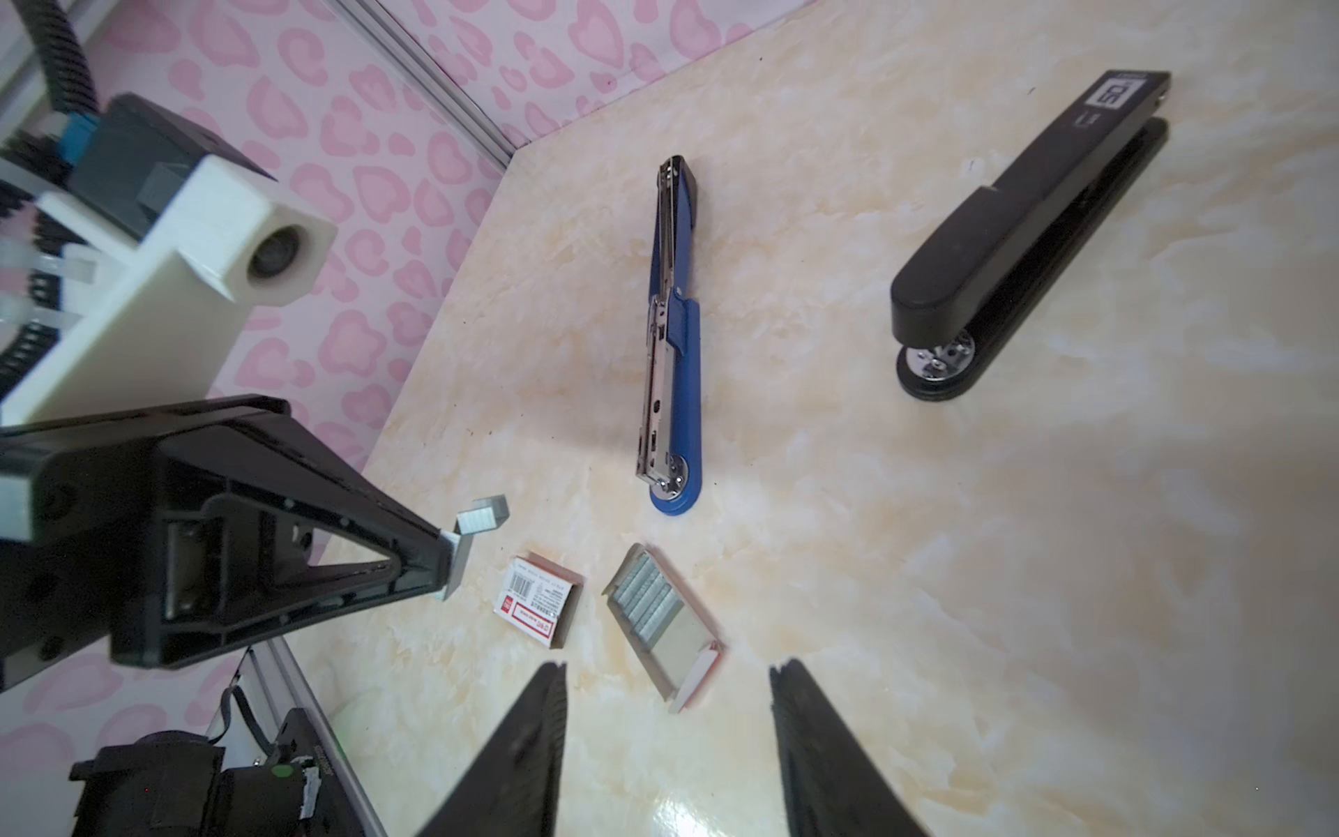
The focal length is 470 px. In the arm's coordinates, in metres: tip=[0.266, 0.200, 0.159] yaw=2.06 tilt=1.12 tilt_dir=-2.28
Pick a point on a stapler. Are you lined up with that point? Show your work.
Stapler: at (987, 263)
Where the gripper would land if lowered straight down: (870, 697)
Error right in the image ≈ 0.090 m
Error up in the image ≈ 0.135 m
Image right, in the arm's axes = (cos(yaw), sin(yaw)) = (cos(2.06), sin(2.06)) = (-0.470, 0.883)
Image up, in the arm's axes = (-sin(yaw), cos(yaw)) = (-0.883, -0.470)
Move = error right × image right + error up × image up = 0.090 × (-0.470, 0.883) + 0.135 × (-0.883, -0.470) = (-0.162, 0.016) m
Goal = tip + move = (0.266, 0.200) + (-0.162, 0.016) = (0.104, 0.216) m
Length of the move = √((-0.162)² + 0.016²) = 0.163 m
Lined up (within 0.02 m)? 0.163 ≥ 0.02, so no
